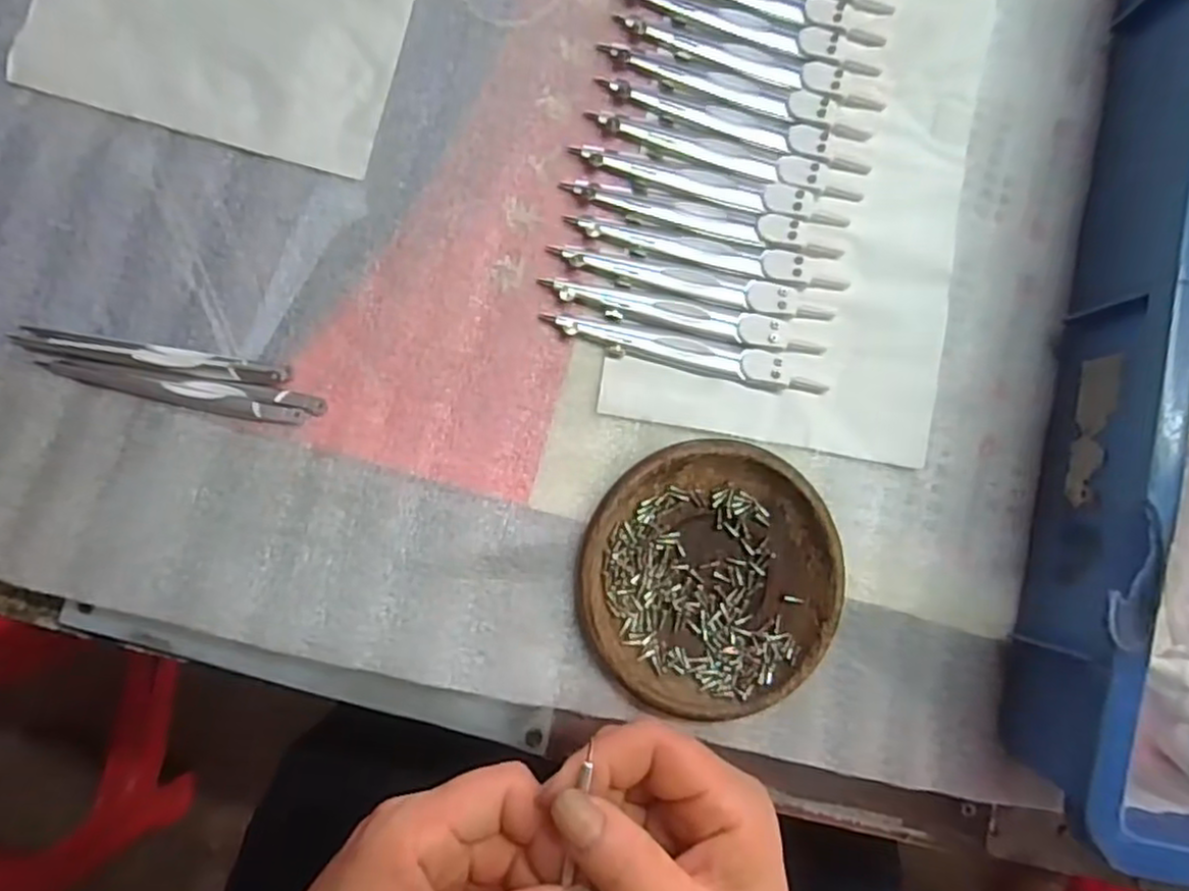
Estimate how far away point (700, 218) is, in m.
0.325
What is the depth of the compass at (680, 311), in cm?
32.4
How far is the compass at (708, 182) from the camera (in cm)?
32.9
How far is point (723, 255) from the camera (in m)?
0.324
